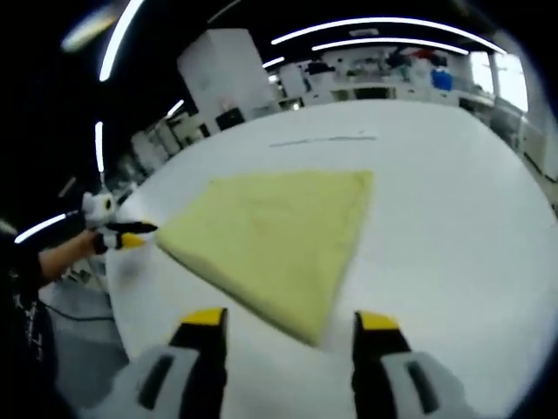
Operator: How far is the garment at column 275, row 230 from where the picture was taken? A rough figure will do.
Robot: The camera is 9 inches from the garment at column 275, row 230.
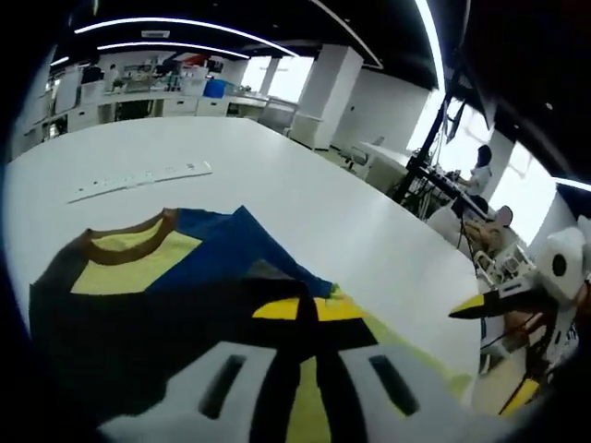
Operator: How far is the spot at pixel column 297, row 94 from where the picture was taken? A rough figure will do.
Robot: The camera is 187 inches from the spot at pixel column 297, row 94.
